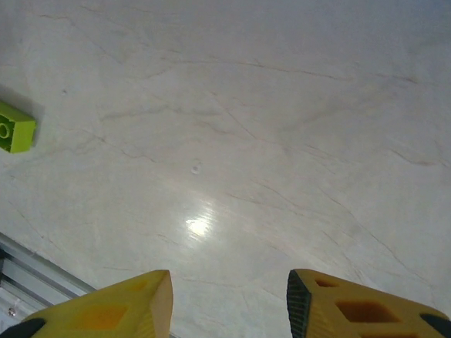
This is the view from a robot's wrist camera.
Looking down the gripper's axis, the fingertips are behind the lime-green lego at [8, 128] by 18.4 cm.
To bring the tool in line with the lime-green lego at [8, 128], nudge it left.
